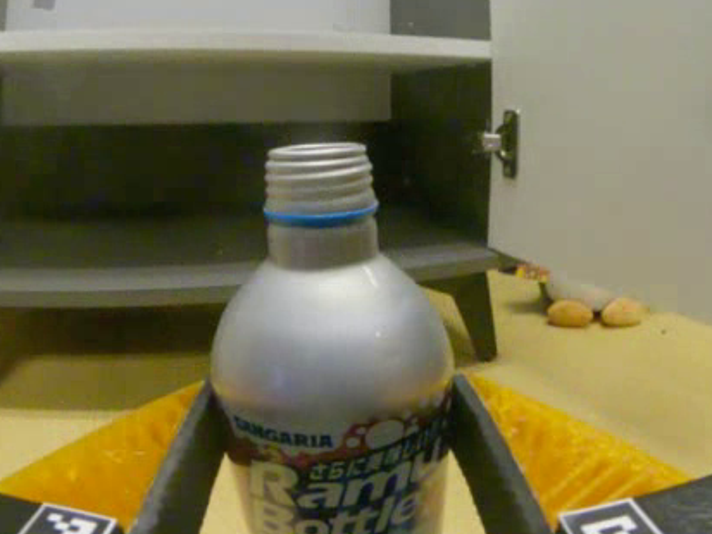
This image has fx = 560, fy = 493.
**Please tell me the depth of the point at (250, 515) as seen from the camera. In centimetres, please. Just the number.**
13.8

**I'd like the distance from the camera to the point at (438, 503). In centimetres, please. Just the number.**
14.4

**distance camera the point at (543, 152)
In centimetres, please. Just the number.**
38.4

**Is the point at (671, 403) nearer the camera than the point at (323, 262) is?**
no

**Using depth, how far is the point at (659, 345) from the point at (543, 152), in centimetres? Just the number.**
29.9

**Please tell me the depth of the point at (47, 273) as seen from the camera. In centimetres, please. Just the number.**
37.9

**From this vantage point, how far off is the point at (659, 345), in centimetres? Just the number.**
51.9

